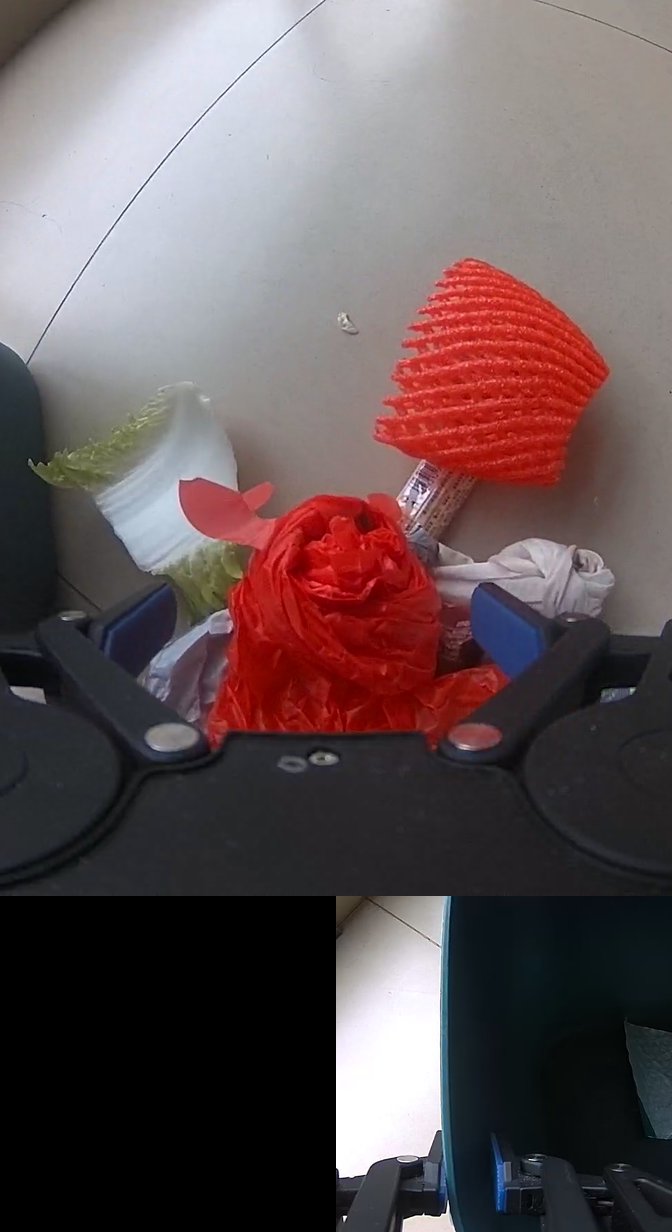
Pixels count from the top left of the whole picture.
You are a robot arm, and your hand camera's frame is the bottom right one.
Estimate depth: point (341, 927). Give it in centimetres. A rough figure will do. Digits only. 48
Estimate depth: point (635, 901). Give it in centimetres. A rough figure will do. Digits only. 21
Estimate depth: point (625, 924). Give it in centimetres. A rough figure will do. Digits only. 22
Estimate depth: point (371, 923). Give it in centimetres. A rough figure will do. Digits only. 47
Estimate depth: point (630, 953). Give it in centimetres. A rough figure will do. Digits only. 25
Estimate depth: point (370, 1070). Give it in centimetres. A rough figure will do. Digits only. 41
